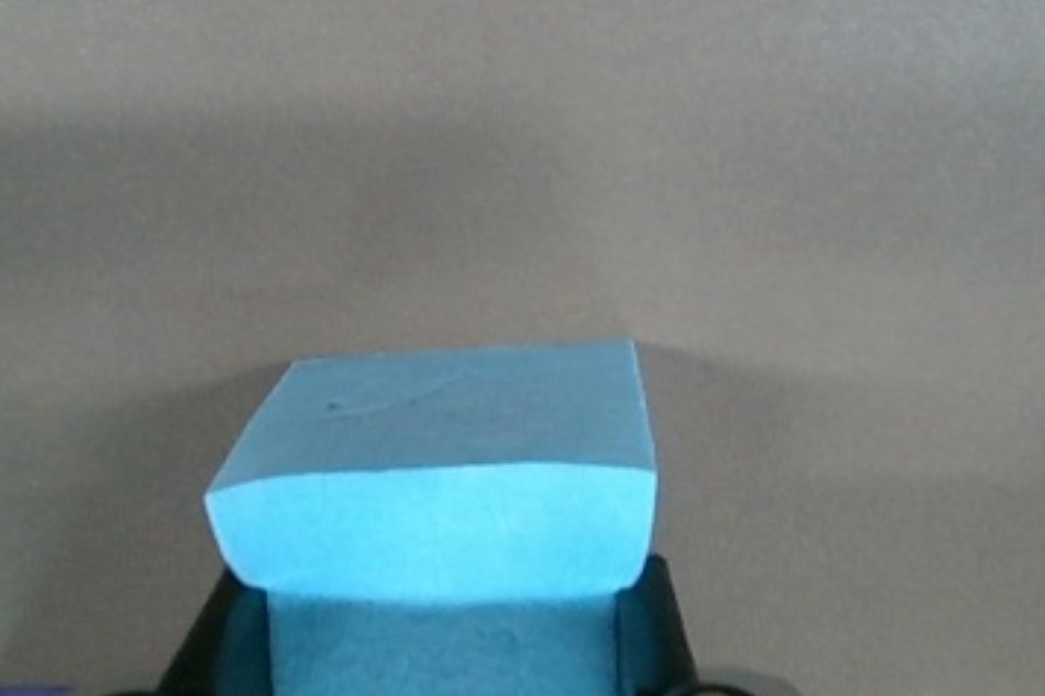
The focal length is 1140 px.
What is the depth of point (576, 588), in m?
0.139
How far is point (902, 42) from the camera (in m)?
0.190
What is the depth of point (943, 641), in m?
0.203
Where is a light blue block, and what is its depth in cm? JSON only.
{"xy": [432, 474], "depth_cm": 13.5}
